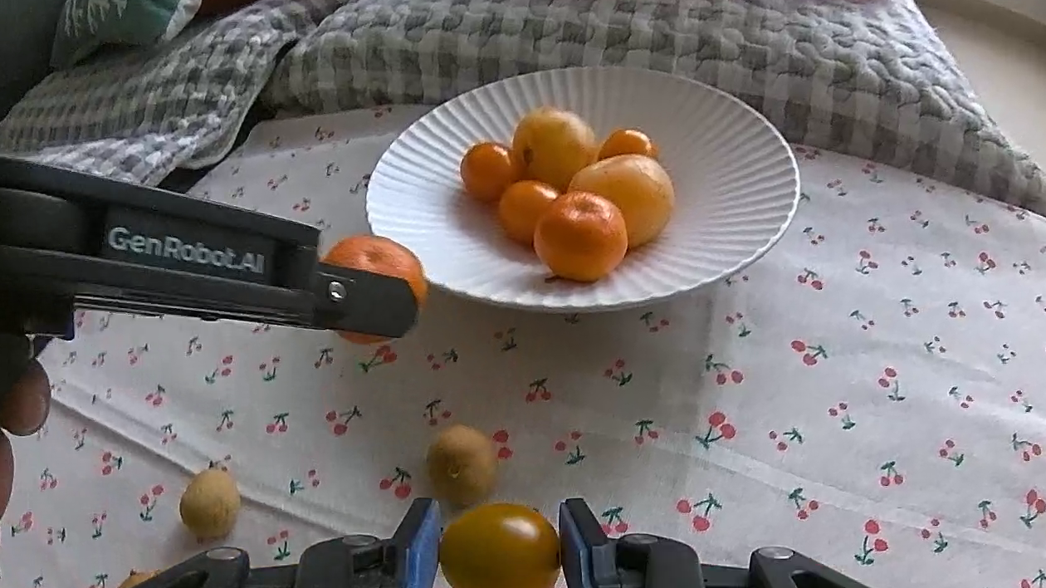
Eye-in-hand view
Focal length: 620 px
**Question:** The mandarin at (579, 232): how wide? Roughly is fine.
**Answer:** roughly 4cm

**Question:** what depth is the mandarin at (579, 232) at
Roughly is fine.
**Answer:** roughly 24cm

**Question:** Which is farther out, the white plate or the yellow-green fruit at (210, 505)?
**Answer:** the white plate

